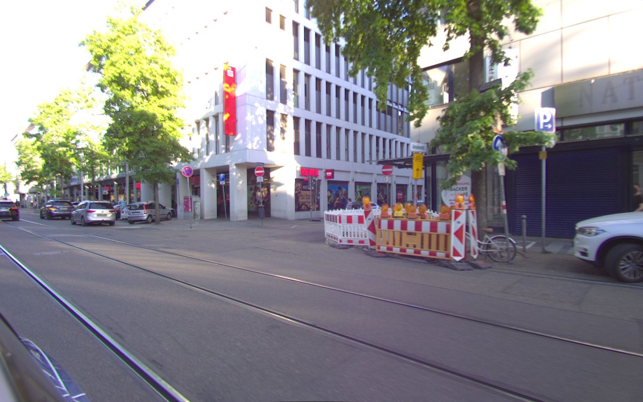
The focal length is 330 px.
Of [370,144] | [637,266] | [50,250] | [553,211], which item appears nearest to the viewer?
[637,266]

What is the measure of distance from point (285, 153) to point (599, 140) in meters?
18.3

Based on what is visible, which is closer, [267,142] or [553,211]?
[553,211]

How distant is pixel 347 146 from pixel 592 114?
68.3ft

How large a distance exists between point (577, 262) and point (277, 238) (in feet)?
30.7

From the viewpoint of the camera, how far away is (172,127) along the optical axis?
2255 centimetres

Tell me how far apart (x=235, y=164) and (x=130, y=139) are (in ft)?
21.7

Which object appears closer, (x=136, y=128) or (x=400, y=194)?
(x=136, y=128)

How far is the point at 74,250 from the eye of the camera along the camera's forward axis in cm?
1012

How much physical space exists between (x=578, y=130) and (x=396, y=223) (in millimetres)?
7146

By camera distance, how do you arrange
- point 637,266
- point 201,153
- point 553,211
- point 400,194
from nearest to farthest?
point 637,266, point 553,211, point 201,153, point 400,194

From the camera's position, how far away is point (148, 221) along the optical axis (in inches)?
937

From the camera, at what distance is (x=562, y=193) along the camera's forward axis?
11.1 metres

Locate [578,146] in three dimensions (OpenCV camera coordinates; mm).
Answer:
(8396, -1652, 10716)

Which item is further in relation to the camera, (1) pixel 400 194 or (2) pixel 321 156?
(1) pixel 400 194

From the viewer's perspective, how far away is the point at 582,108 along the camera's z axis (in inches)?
401

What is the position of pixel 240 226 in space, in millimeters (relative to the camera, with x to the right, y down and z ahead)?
(-4577, 1566, 20168)

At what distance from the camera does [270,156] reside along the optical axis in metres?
23.1

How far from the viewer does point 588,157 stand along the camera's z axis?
1061 cm

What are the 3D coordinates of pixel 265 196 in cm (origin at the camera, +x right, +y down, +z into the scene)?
(-401, -22, 2606)

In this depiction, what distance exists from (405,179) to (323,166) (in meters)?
14.0

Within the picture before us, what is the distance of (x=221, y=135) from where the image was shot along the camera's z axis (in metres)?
23.5

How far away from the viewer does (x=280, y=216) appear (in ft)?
80.4
